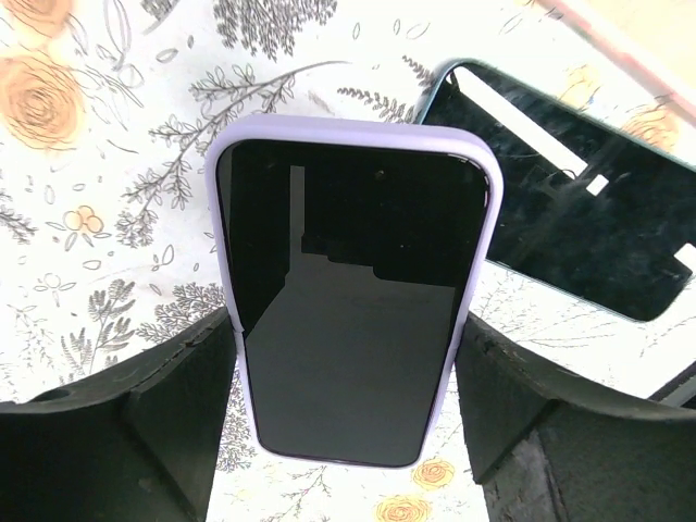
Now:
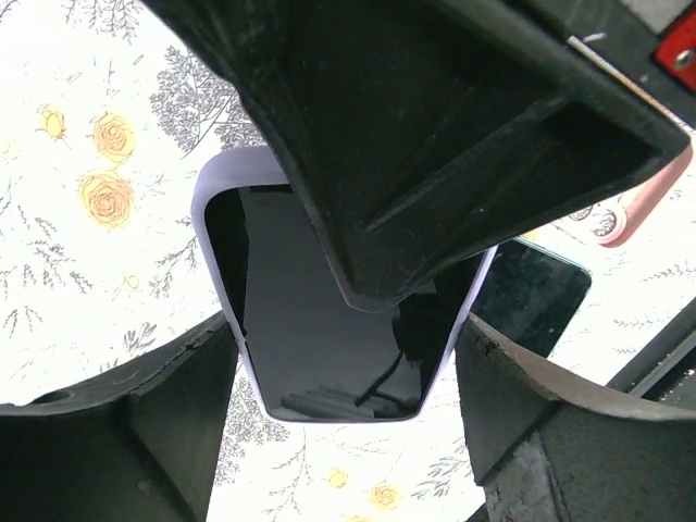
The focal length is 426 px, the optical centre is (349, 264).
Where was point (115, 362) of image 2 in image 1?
[82, 335]
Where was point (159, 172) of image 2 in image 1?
[116, 52]
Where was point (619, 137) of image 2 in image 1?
moved
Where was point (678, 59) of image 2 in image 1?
out of view
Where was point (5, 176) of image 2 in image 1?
out of view
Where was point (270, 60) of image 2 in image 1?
moved
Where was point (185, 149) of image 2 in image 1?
[155, 12]
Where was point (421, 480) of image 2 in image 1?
hidden
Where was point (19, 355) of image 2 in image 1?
out of view
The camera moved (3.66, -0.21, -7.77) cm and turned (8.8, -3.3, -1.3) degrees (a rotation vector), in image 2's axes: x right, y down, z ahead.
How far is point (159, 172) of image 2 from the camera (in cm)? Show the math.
In image 1: (116, 52)
Lens distortion: small
Without the rotation = (116, 52) rotated by (-8.8, 3.3, 1.3) degrees = (163, 129)
Parallax in y = 129 − 172 = -43 px
Pixels from centre = 129 − 264 = -135 px
Depth = (focal length × move down − pixels from centre × move ahead) / parallax = (426 × (-0.21) − (-135) × (-7.77)) / (-43) = (-89.46 − 1048.95) / (-43) = -1138.41 / (-43) = 26.5 cm
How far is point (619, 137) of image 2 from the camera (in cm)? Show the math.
In image 1: it moved, so can't triangulate
Depth ≈ 6.0 cm
